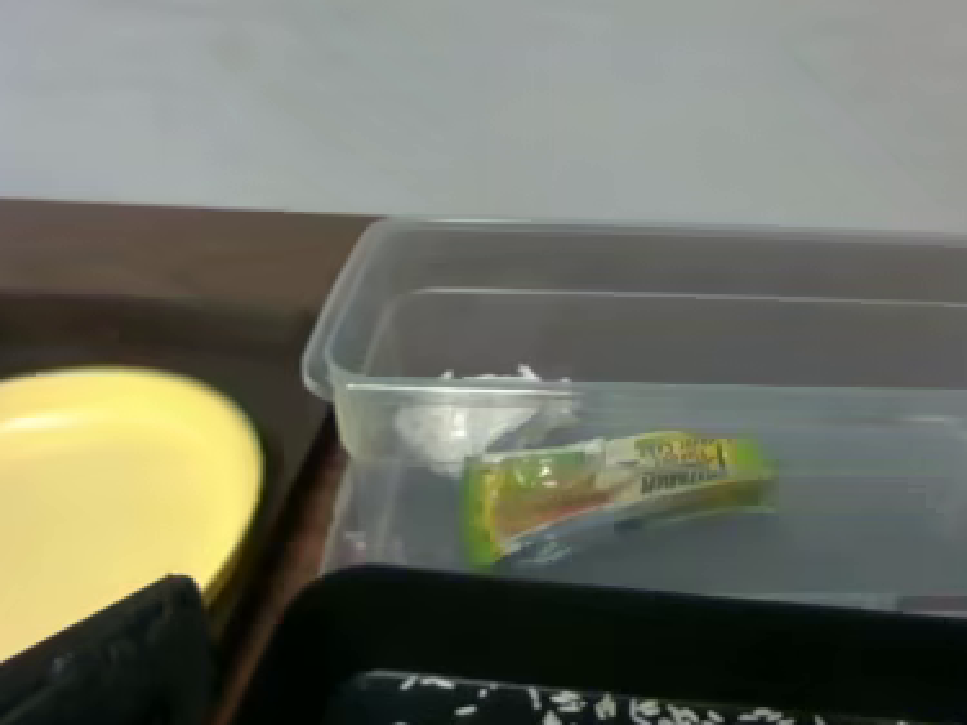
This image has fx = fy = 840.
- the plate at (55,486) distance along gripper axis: 0.213 meters
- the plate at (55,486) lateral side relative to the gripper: left
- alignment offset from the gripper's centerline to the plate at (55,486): left 0.229 meters, then down 0.125 meters
